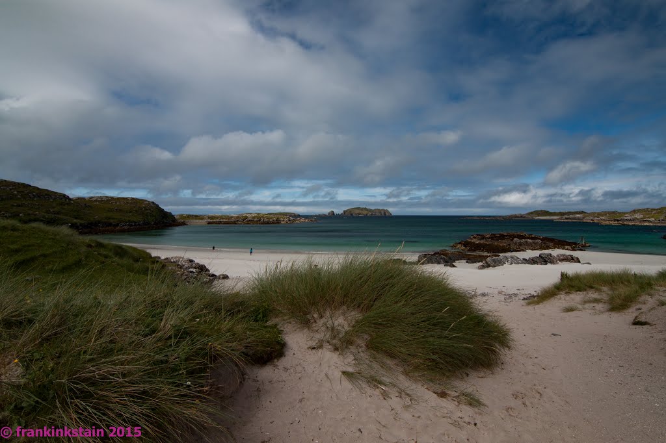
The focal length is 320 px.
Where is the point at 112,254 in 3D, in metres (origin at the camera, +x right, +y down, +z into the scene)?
(-7.74, 1.15, 11.16)

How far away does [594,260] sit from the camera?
90.7ft

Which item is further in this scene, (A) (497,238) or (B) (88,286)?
(A) (497,238)

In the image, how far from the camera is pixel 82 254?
9016 millimetres

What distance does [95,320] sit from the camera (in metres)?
3.22

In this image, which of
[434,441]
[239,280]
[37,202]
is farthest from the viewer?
[37,202]

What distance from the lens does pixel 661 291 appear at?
29.3ft

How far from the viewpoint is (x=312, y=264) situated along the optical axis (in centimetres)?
645

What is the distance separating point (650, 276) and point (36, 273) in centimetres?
1807

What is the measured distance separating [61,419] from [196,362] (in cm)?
116

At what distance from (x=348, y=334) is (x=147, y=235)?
5911 centimetres

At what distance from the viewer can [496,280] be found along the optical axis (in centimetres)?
1739

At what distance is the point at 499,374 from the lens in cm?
514

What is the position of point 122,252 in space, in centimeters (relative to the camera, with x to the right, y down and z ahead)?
(-848, 125, 1280)

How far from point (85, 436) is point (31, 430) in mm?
364

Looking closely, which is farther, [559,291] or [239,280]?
[559,291]

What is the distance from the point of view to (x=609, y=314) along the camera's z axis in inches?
345

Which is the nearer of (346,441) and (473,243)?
(346,441)

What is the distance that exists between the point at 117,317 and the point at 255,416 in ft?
6.10

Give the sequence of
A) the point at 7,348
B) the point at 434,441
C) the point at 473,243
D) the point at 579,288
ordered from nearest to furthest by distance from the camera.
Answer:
1. the point at 7,348
2. the point at 434,441
3. the point at 579,288
4. the point at 473,243

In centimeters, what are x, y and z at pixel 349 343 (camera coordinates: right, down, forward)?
(24, 179, 464)

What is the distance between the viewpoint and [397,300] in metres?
5.21

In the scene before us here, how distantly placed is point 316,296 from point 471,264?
76.4 feet
